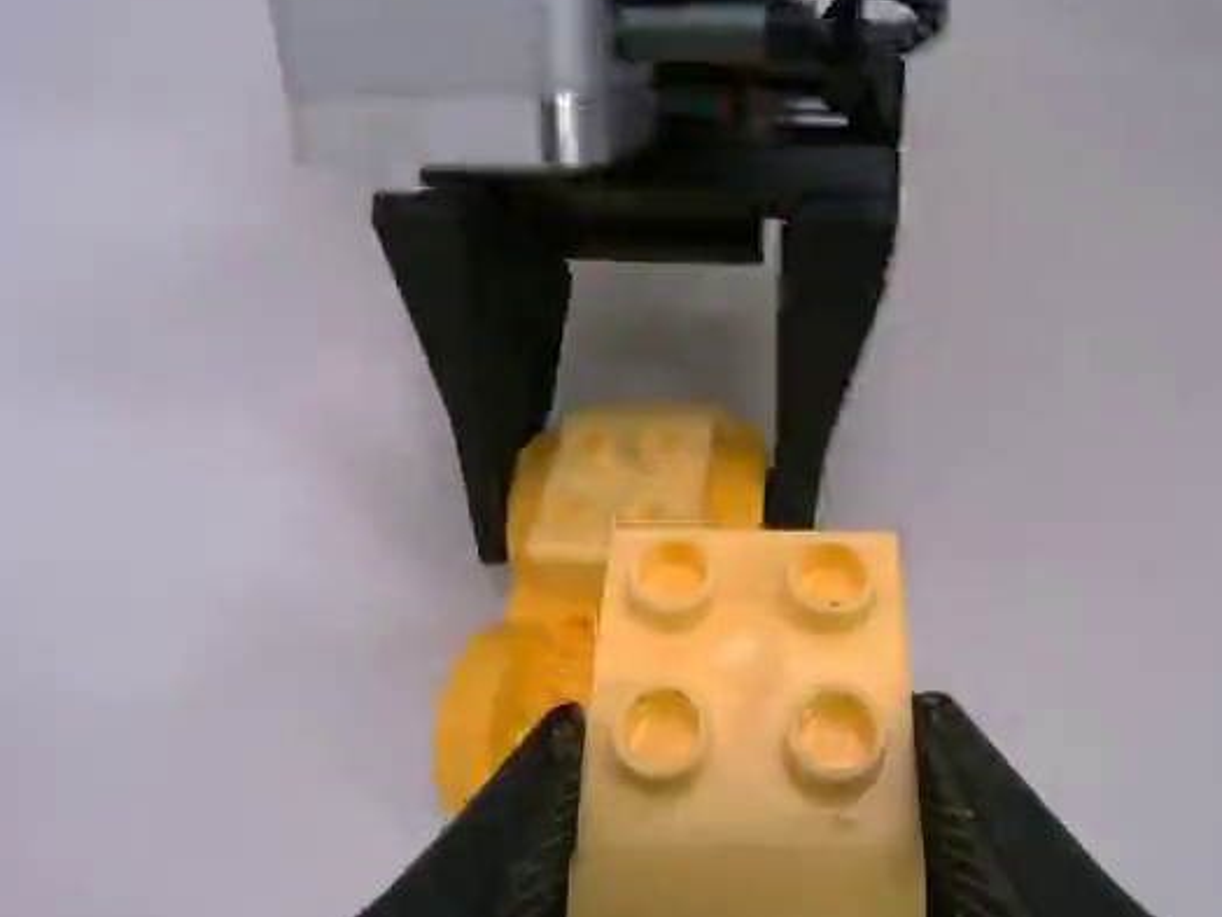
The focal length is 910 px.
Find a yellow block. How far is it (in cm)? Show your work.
Pixel: (752, 869)
Opposite edges: (586, 743), (915, 743)
Size in pixels = 915 - 586 = 329 px
True size: about 3.1 cm
Distance = focal length * true size / size in pixels = 910 * 3.1 / 329 = 8.6 cm
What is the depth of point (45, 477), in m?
0.23
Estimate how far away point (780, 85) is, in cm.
16.3
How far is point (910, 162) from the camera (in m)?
0.30
